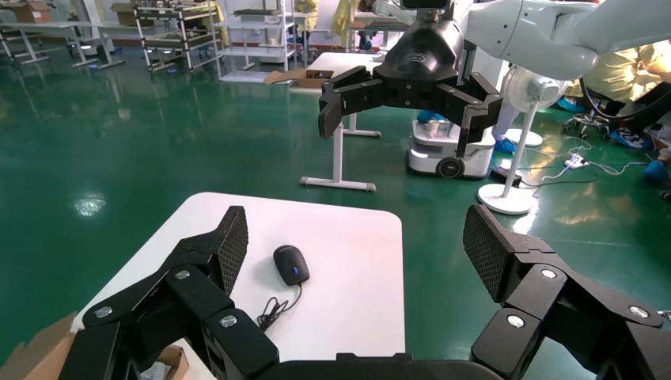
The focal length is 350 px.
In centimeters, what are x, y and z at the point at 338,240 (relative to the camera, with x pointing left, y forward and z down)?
(-0.5, 80.4, 10.7)

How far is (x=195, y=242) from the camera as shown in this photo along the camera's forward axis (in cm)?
12.6

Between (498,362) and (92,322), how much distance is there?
0.324ft

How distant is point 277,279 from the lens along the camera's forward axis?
0.693m

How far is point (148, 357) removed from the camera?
0.100m

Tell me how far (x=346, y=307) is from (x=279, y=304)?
12.6 centimetres

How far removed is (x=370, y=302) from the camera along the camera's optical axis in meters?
0.657

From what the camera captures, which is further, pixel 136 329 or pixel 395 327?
pixel 395 327

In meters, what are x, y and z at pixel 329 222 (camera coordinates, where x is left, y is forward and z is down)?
(0.016, 0.859, 0.069)

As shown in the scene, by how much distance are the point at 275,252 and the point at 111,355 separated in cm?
63.2

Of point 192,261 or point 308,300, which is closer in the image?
point 192,261

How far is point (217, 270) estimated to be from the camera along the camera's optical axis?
0.398 ft

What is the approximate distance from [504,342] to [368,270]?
0.664 meters

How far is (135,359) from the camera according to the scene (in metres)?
0.096

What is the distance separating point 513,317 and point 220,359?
7.3cm

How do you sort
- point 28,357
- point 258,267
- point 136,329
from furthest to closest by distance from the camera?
1. point 258,267
2. point 28,357
3. point 136,329

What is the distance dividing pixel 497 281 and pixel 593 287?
31 millimetres

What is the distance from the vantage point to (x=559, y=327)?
0.339 feet

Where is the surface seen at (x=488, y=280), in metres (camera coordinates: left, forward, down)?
(-0.059, 0.134, 0.034)

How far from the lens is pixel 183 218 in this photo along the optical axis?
837 millimetres

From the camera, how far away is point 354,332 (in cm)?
60.1

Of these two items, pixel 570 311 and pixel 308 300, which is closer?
pixel 570 311

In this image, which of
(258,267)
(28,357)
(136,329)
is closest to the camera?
(136,329)
